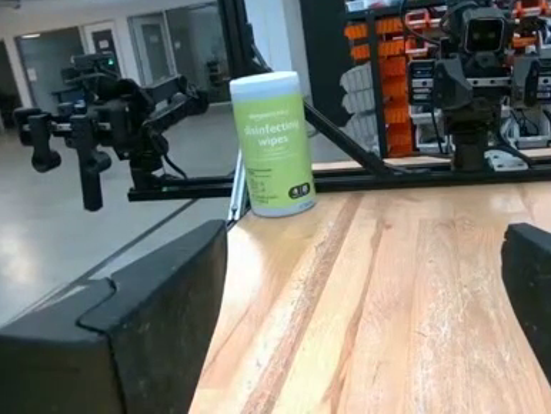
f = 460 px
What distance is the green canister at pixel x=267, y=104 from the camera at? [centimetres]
66.3 cm

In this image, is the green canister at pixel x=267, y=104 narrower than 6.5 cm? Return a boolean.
False

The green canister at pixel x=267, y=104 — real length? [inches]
8.3 in

